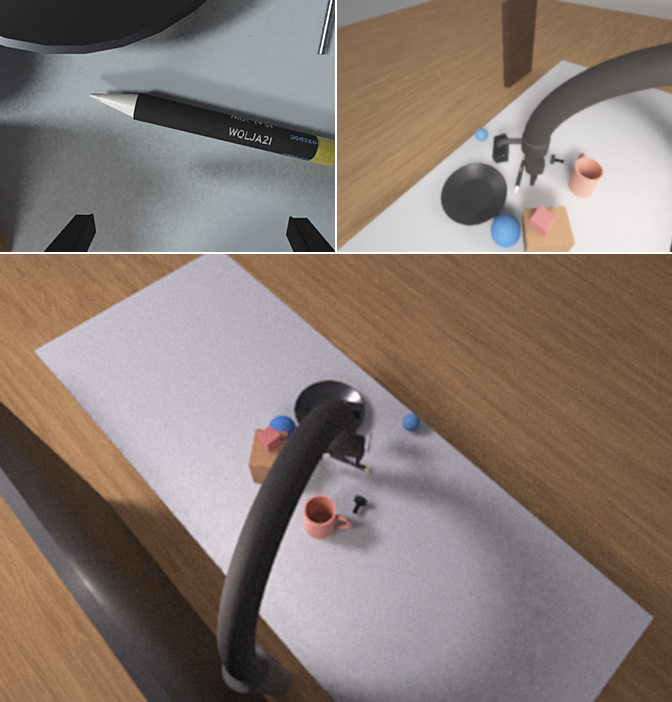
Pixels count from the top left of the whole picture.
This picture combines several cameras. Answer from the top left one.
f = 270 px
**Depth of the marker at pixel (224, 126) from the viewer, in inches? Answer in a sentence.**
The range from the camera to the marker at pixel (224, 126) is 4.8 inches.

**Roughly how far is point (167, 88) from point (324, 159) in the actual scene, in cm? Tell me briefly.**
Straight-line distance, point (167, 88) to point (324, 159): 8.3 centimetres.

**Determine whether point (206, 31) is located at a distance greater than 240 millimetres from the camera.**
Nope

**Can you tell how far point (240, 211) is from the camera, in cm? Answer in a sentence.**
Along the camera's viewing axis, point (240, 211) is 15.2 centimetres out.

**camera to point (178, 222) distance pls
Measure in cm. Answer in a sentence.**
In camera coordinates, point (178, 222) has a depth of 15.8 centimetres.

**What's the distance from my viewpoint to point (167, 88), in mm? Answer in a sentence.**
The depth of point (167, 88) is 131 millimetres.

